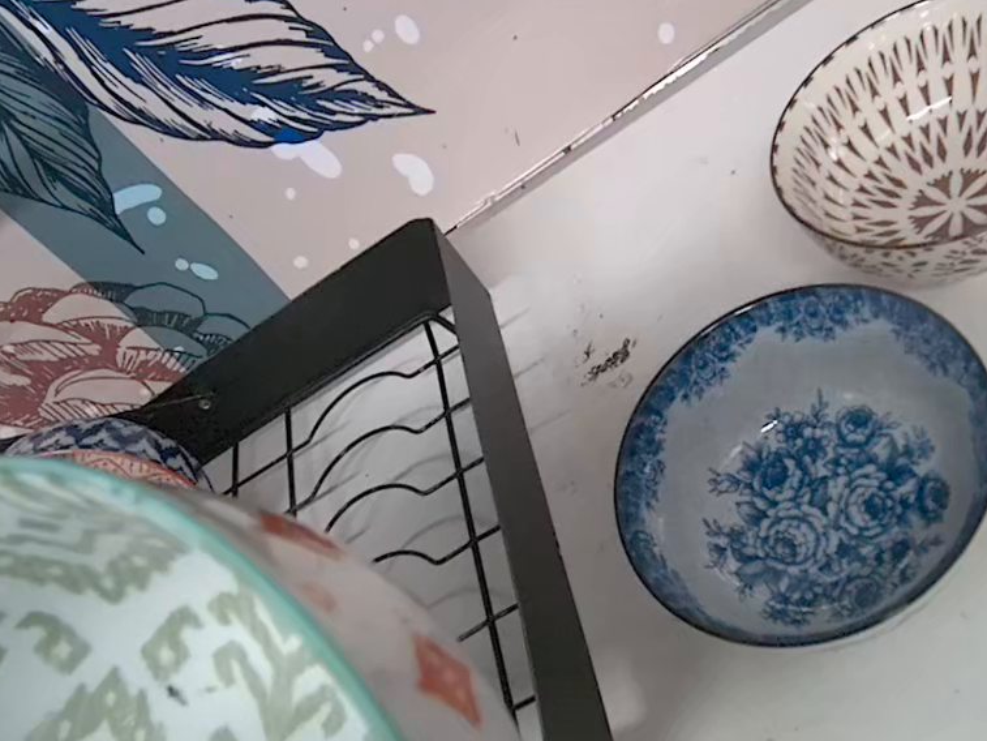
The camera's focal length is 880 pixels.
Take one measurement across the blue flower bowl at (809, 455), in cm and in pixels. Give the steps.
Physical size ≈ 10.8 cm
Opposite edges: (687, 345), (928, 586)
Size in pixels = √((928 - 687)² + (586 - 345)²) = 341 px
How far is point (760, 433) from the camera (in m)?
0.32
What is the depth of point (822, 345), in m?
0.30
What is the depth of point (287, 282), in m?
0.56
